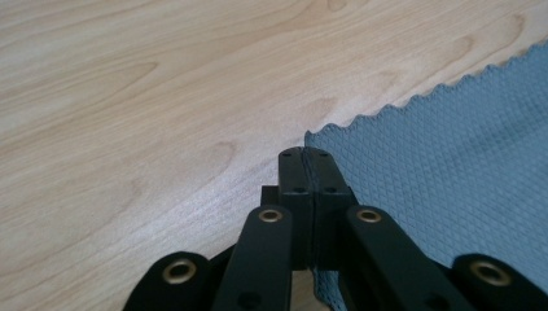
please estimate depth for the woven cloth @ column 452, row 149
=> 118 mm
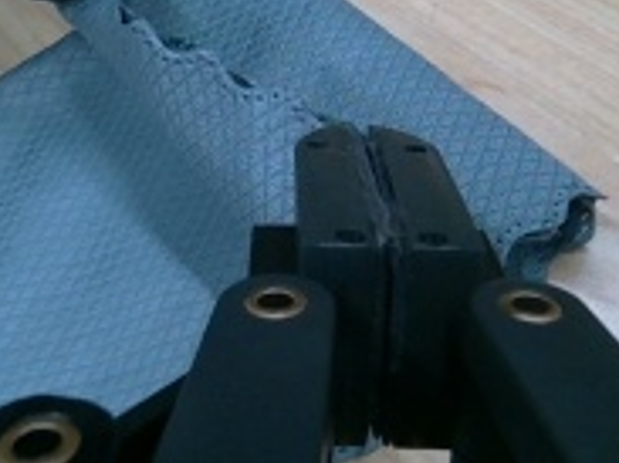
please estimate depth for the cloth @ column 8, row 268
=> 142 mm
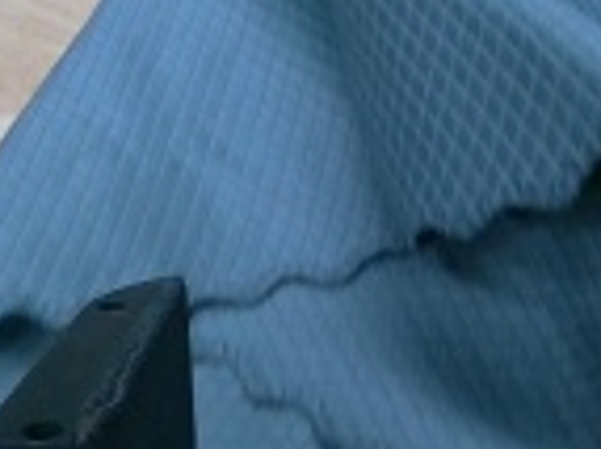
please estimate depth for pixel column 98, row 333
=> 87 mm
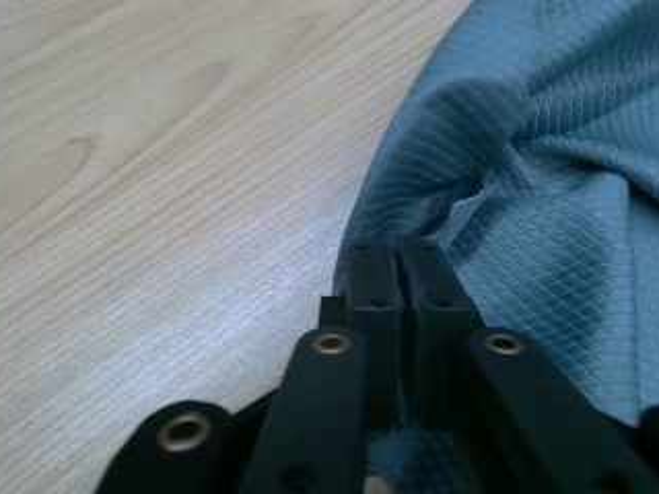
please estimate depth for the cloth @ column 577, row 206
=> 95 mm
